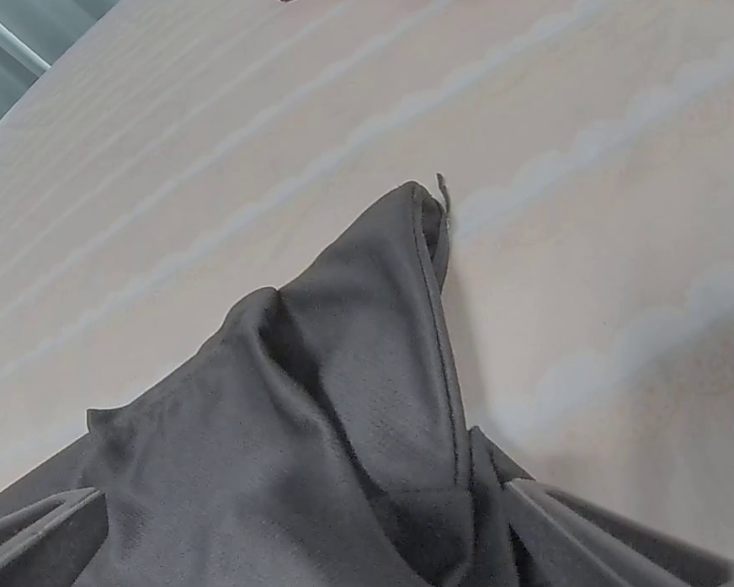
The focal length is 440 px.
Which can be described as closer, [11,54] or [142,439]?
[142,439]

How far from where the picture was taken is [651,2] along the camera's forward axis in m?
0.181

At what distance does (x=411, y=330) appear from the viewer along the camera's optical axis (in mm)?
137

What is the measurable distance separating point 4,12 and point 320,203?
5.164 ft

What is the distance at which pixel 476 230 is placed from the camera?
0.173 metres

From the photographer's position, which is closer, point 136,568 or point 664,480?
point 664,480

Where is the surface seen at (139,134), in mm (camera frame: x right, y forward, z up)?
(-214, 363, 153)

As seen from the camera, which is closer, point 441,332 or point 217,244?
point 441,332

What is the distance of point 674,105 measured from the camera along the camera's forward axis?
0.513 ft

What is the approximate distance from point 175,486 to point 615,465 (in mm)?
156

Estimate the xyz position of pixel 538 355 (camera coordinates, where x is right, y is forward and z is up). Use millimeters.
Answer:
(58, 144, -21)

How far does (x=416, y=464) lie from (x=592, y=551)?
0.057 meters

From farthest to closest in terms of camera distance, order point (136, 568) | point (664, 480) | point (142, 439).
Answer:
point (142, 439) > point (136, 568) > point (664, 480)

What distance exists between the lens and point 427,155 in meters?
0.200

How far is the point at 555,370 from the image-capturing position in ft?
0.461

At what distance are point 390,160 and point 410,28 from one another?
111 mm

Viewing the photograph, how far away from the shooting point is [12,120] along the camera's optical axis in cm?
85.9

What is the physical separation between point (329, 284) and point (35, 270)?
0.351m

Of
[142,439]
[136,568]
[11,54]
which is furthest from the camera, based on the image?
[11,54]

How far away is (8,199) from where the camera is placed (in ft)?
1.667

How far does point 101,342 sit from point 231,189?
0.130 m

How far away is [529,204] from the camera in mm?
168

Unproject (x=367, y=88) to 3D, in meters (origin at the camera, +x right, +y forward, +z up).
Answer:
(0.003, 0.241, 0.119)
